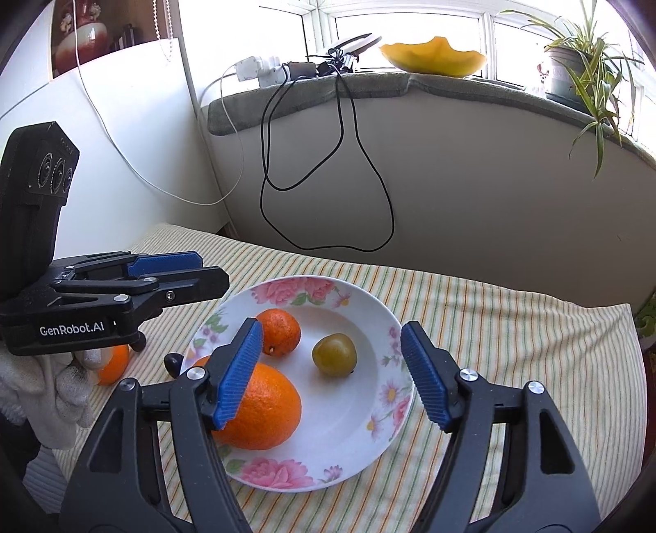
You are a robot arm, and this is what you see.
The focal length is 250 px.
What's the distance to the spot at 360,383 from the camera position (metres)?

0.168 metres

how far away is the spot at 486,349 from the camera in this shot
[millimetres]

176 millimetres

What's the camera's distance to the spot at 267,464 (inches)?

4.6 inches

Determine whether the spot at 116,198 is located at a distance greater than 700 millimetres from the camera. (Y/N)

N

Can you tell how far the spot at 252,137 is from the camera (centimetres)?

43.4 centimetres

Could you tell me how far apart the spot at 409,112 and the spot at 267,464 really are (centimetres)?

42.1 centimetres

